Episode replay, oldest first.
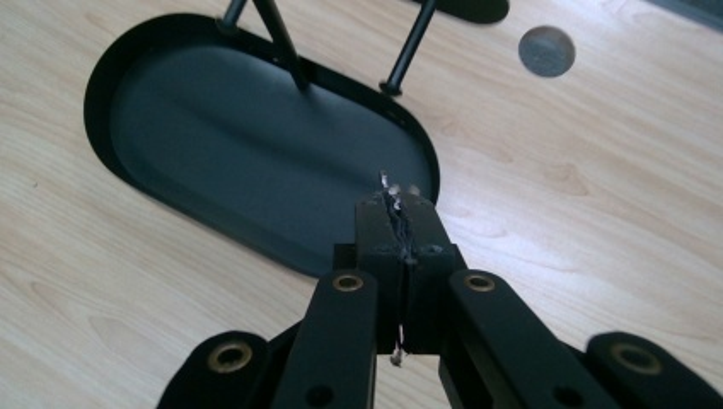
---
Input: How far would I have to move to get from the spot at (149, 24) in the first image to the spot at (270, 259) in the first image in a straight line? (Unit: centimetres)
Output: 22
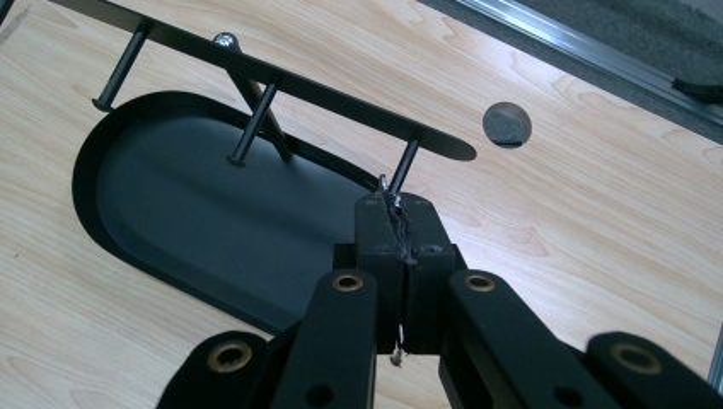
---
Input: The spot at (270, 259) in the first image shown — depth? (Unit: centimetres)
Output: 30
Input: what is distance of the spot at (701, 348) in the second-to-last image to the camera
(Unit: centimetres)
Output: 29
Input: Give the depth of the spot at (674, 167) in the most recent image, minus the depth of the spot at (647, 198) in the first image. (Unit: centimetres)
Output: 6
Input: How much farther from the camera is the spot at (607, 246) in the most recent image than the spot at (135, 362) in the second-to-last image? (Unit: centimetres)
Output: 5
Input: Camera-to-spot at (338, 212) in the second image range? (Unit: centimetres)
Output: 33
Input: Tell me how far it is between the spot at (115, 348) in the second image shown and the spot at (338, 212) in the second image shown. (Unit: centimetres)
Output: 22
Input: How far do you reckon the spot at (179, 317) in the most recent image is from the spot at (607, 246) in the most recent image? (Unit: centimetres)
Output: 39
